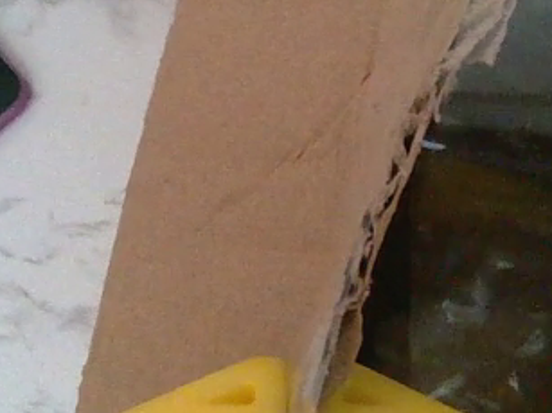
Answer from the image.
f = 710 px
1. What's the z-distance of the surface at x=44, y=164 from the camera?
31.7 cm, roughly.
2. Let me know whether the surface at x=182, y=78 is farther from the camera than 20 cm.
No.
3. Could you work out the distance between the surface at x=90, y=99 and the surface at x=245, y=26?
My estimate is 22.3 cm.
